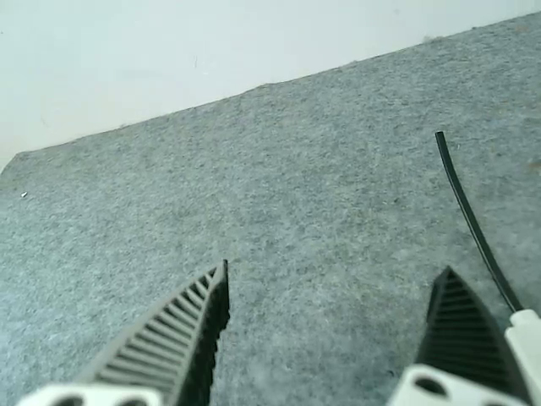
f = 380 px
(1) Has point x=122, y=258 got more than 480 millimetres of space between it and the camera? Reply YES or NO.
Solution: NO
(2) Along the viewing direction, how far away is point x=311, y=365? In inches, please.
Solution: 8.3 inches
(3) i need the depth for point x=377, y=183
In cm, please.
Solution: 28.9 centimetres
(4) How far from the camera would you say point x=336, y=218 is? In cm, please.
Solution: 27.8 centimetres
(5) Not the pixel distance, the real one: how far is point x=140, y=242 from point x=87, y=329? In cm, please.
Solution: 8.0 centimetres
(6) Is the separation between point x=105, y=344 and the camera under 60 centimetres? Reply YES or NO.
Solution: YES
